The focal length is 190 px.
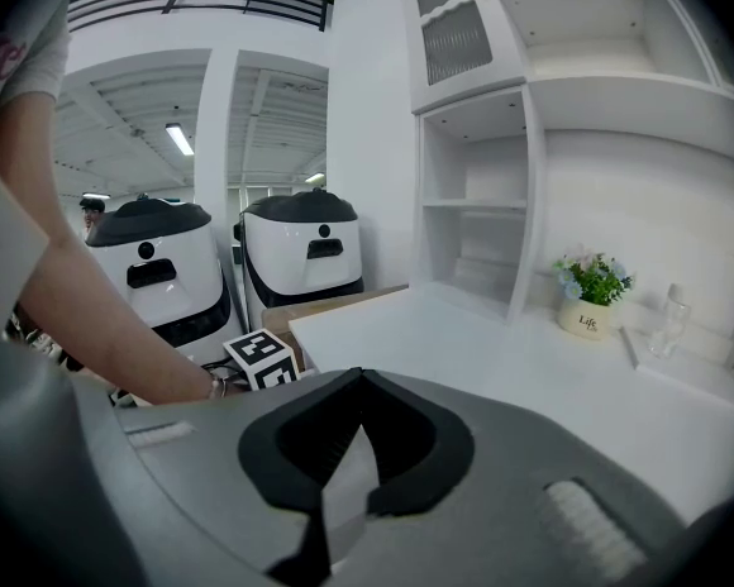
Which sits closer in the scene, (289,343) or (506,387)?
(506,387)

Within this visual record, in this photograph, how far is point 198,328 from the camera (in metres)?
0.56

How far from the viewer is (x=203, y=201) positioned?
0.91 metres

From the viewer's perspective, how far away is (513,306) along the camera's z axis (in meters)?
0.34

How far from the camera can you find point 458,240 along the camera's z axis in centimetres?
61.5

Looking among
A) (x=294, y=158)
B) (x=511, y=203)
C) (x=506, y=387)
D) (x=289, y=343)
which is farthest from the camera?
(x=294, y=158)

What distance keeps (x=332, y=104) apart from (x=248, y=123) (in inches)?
71.65

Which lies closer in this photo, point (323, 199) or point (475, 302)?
point (475, 302)

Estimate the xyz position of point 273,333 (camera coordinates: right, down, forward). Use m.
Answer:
(-0.247, 0.109, 0.478)

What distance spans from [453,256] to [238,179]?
5679mm

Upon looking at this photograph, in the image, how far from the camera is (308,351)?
0.30 m

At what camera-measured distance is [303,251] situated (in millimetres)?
697

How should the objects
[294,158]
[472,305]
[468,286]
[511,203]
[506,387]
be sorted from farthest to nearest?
[294,158]
[468,286]
[472,305]
[511,203]
[506,387]

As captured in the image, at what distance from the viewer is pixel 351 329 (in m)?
0.36

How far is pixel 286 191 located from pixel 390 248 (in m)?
5.11

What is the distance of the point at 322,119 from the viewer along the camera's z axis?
2.08 metres

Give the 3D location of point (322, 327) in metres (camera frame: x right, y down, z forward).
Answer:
(-0.089, 0.067, 0.373)

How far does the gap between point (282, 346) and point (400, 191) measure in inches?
32.24

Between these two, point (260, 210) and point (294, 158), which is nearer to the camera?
point (260, 210)

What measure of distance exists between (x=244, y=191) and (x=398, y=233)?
5.44m

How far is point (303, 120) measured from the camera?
6.730 feet

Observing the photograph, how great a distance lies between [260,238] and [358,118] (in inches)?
36.30

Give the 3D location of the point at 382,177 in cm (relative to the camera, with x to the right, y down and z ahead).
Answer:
(8.2, -58.0, 86.0)
